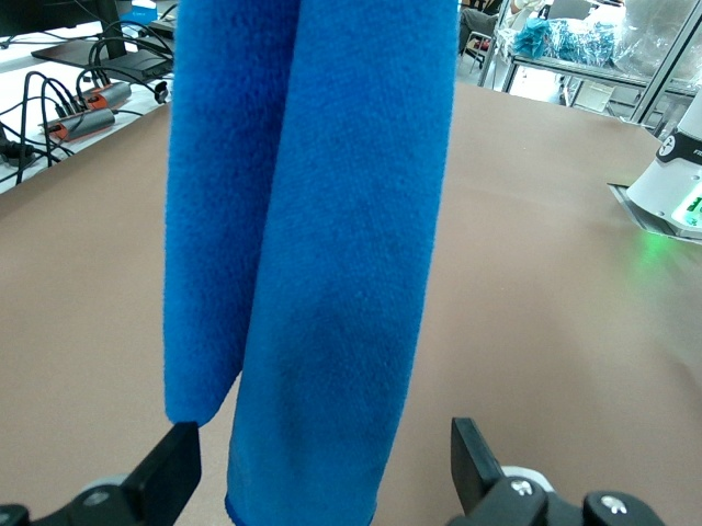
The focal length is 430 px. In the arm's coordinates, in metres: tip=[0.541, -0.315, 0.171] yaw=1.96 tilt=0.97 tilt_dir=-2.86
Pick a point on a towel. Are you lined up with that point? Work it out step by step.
Towel: pixel (313, 103)
Where the gripper would land if it went straight down: (327, 428)
Offset right in the image ≈ -0.017 m
Offset up in the image ≈ 0.023 m
Image right, in the arm's axes = (cos(yaw), sin(yaw)) = (cos(1.96), sin(1.96)) = (-0.379, 0.925)
Image up, in the arm's axes = (-sin(yaw), cos(yaw)) = (-0.925, -0.379)
Move = offset right × image right + offset up × image up = -0.017 × (-0.379, 0.925) + 0.023 × (-0.925, -0.379) = (-0.015, -0.024) m
New position = tip + move = (0.541, -0.315) + (-0.015, -0.024) = (0.526, -0.339) m
Distance to move = √((-0.015)² + (-0.024)²) = 0.028 m
Lined up (within 0.02 m)? 0.028 ≥ 0.02, so no
